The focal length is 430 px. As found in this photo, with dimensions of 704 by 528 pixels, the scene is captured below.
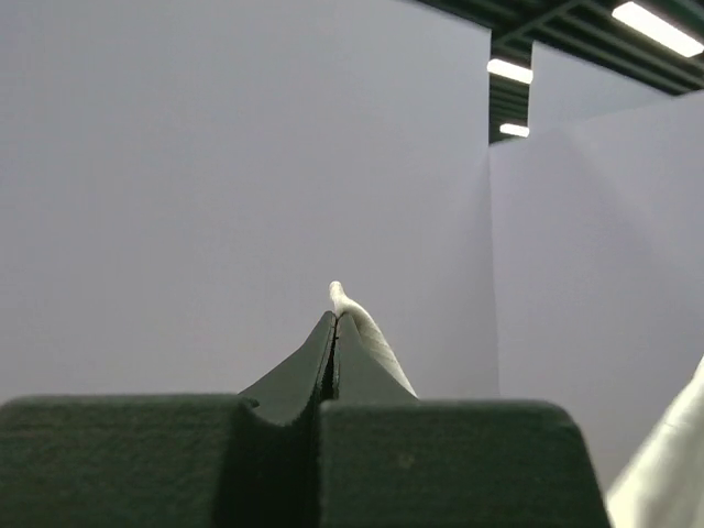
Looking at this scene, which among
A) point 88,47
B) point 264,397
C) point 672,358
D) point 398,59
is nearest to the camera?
point 264,397

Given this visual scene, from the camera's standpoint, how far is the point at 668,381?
79.4 centimetres

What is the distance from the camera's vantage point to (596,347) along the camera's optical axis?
35.43 inches

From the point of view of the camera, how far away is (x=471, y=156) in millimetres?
1042

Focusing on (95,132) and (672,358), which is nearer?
(95,132)

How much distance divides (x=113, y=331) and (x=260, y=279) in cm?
24.2

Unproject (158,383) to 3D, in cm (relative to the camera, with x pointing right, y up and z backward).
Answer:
(-31.1, -18.1, -67.9)

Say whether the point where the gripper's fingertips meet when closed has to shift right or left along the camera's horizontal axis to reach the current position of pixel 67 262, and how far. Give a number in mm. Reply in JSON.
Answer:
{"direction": "left", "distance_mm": 408}

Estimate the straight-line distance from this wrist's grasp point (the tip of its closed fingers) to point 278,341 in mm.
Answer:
661

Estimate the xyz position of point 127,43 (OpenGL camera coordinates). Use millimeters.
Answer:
(-346, 343, -646)

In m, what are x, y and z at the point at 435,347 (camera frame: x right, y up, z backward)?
(0.184, -0.179, -0.992)

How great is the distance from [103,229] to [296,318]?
349 millimetres

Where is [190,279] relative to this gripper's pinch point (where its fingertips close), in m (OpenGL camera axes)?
(-0.262, 0.001, -0.554)

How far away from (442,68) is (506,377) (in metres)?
0.77

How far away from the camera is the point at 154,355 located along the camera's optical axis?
67.5cm

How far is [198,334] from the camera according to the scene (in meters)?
0.71

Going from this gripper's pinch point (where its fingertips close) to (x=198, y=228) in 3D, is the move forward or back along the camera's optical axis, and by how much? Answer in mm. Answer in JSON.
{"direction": "forward", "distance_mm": 560}

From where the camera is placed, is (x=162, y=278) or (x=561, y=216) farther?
(x=561, y=216)

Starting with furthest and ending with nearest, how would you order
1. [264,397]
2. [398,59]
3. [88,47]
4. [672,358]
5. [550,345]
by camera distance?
[550,345]
[398,59]
[672,358]
[88,47]
[264,397]

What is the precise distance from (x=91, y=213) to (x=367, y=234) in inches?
19.27

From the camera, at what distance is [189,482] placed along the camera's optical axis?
0.03m

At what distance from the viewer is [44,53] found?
1.948 feet

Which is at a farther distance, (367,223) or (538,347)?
(538,347)

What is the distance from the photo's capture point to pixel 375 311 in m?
0.90

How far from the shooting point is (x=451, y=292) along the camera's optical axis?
3.337ft

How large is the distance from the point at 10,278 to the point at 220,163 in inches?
13.47

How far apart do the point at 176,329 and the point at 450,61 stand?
0.83 m
